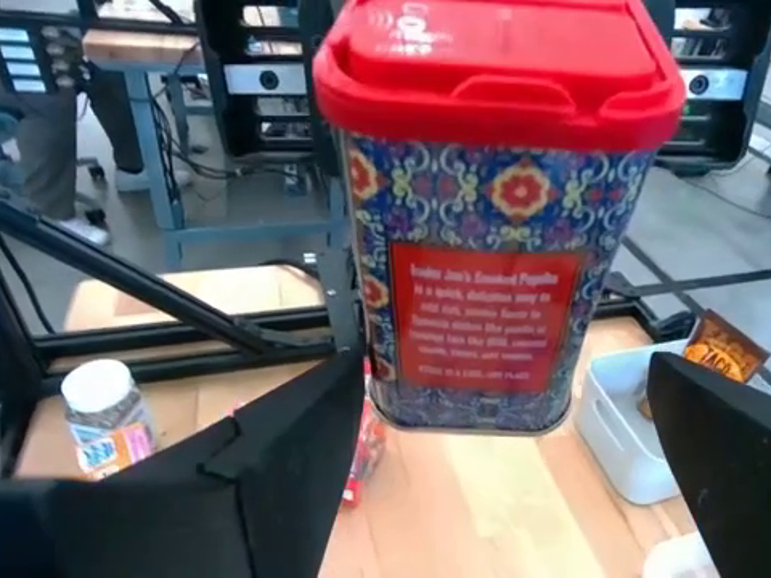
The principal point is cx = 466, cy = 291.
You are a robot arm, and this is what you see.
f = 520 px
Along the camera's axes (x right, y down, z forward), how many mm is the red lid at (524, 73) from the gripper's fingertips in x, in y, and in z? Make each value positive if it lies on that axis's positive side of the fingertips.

(-3, -44, -47)

